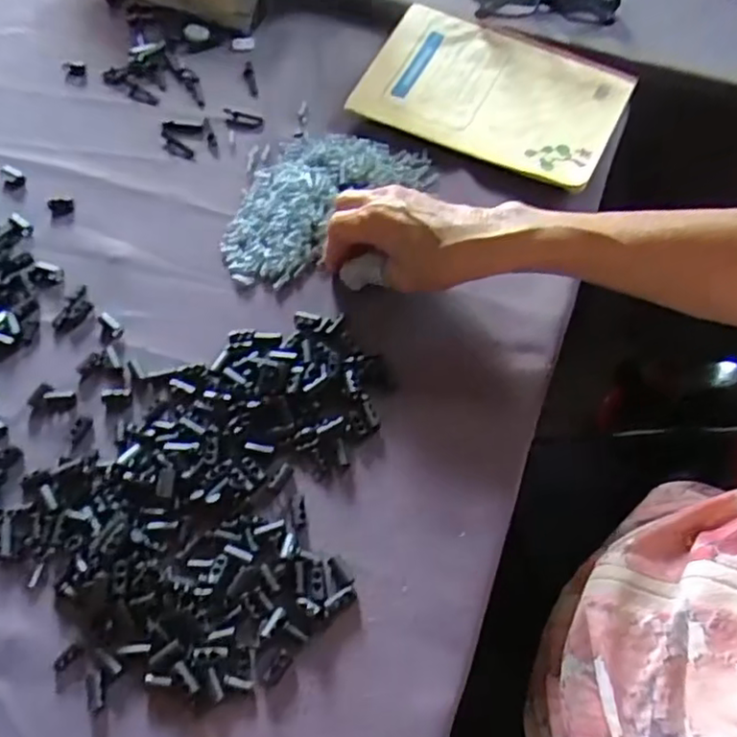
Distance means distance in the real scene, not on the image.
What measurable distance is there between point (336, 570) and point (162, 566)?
100 mm

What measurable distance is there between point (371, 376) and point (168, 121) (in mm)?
301

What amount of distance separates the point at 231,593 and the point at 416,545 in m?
0.11

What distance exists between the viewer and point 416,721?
33.9cm

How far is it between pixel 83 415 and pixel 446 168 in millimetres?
328

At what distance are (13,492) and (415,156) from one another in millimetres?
378

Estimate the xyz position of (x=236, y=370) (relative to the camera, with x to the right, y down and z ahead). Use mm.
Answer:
(-87, 2, 438)

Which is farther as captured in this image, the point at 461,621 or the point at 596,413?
the point at 596,413

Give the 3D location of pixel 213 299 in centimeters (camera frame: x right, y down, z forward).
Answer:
(-11.0, -4.8, 47.5)

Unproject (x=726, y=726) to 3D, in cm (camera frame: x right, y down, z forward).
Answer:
(15.6, 15.6, 26.8)

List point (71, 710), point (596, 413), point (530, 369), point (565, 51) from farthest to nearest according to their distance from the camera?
point (596, 413) > point (565, 51) > point (530, 369) > point (71, 710)

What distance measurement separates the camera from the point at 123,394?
43.7cm

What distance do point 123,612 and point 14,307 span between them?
0.24m

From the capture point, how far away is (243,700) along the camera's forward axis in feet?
1.13

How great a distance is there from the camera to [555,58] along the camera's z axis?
1.895 feet

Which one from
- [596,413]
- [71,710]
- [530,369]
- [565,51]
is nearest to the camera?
[71,710]

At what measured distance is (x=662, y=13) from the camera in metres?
0.60

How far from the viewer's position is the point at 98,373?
44.4 centimetres

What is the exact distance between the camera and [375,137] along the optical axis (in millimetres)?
542

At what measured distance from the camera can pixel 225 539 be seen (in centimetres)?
38.2

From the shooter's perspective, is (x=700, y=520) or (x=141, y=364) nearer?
(x=700, y=520)

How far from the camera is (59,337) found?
466 millimetres
